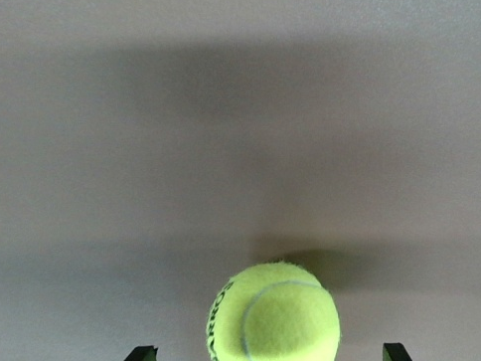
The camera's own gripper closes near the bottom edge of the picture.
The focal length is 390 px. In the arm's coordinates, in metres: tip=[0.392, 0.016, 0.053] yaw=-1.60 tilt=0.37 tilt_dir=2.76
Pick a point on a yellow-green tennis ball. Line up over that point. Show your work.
Yellow-green tennis ball: pixel (274, 321)
Spot straight below the gripper: (270, 348)
Gap right in the image ≈ 0.001 m
Gap up in the image ≈ 0.009 m
Image right, in the arm's axes = (cos(yaw), sin(yaw)) = (cos(-1.60), sin(-1.60)) = (-0.029, -1.000)
Image up, in the arm's axes = (-sin(yaw), cos(yaw)) = (1.000, -0.029)
Move = gap right · image right + gap up · image up = 0.001 · (-0.029, -1.000) + 0.009 · (1.000, -0.029) = (0.009, -0.001) m
Target = tip + move = (0.392, 0.016) + (0.009, -0.001) = (0.401, 0.015) m
Distance to move = √(0.009² + (-0.001)²) = 0.009 m
Lined up before the move (within 0.02 m)? 0.009 < 0.02, so yes
